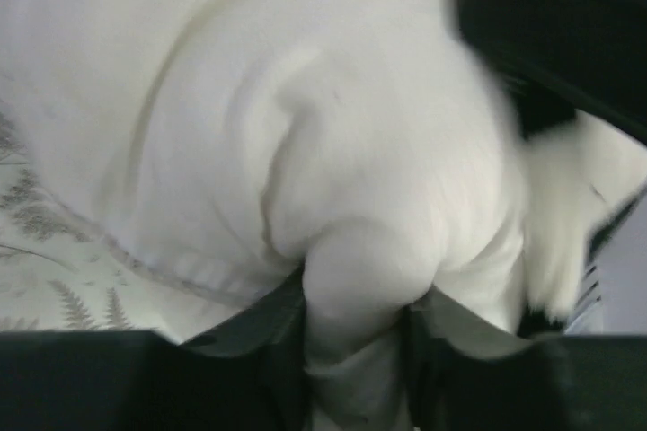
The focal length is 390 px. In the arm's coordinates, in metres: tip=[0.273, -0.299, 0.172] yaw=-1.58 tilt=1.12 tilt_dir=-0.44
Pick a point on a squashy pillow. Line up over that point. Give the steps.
Squashy pillow: pixel (344, 180)
Where the gripper would land: (362, 268)
Offset right in the picture ~ -0.036 m
Offset up in the picture ~ 0.025 m
Picture right, in the arm's axes = (cos(yaw), sin(yaw)) = (cos(-1.58), sin(-1.58)) = (-0.009, -1.000)
Picture up, in the arm's axes = (-sin(yaw), cos(yaw)) = (1.000, -0.009)
Move = offset right * picture right + offset up * picture up = -0.036 * (-0.009, -1.000) + 0.025 * (1.000, -0.009) = (0.025, 0.036) m
New position = tip + move = (0.273, -0.299) + (0.025, 0.036) = (0.298, -0.263) m
Distance to move = sqrt(0.025**2 + 0.036**2) = 0.044 m
Lined up already (within 0.02 m)? 0.044 >= 0.02, so no
